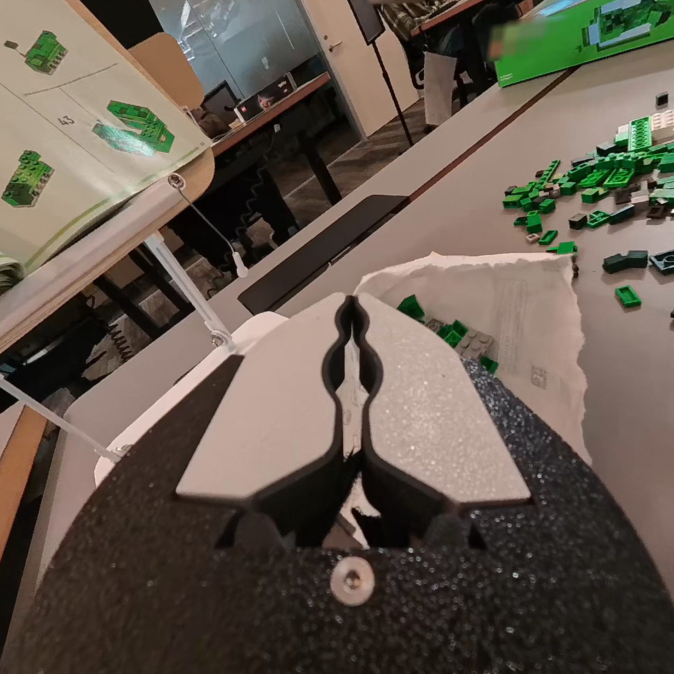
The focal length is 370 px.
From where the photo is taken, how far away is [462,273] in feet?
0.557

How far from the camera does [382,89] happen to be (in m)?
3.966

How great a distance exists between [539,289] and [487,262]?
25 mm

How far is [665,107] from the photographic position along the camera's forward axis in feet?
1.108

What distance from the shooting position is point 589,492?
0.211 ft

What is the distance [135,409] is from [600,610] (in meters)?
0.452

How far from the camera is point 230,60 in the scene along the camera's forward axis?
3265 millimetres

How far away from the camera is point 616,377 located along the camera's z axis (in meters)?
0.185

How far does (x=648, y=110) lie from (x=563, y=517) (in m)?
0.468

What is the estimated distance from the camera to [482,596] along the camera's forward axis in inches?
1.92

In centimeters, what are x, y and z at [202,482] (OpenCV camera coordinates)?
(-2.4, 2.6, 6.8)

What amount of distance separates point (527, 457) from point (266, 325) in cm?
35.6

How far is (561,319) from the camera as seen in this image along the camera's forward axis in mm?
152

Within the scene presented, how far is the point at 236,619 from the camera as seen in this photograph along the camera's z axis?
48mm

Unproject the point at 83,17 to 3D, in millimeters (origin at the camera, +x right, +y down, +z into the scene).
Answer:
(-197, -250, 287)

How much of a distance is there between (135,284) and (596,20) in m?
3.861

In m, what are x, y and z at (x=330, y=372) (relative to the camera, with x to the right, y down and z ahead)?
(-0.002, 0.009, 0.096)
